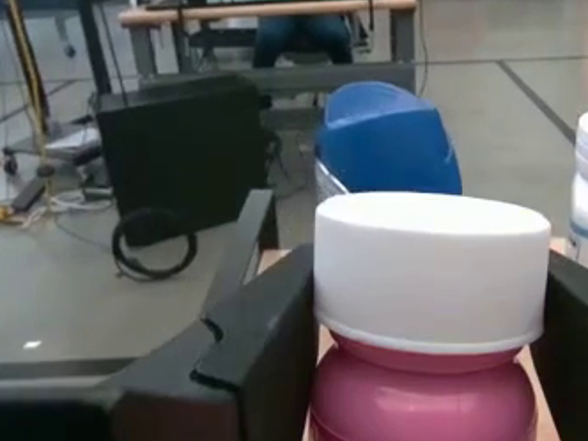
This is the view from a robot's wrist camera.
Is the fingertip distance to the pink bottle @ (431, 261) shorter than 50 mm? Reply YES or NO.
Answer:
YES
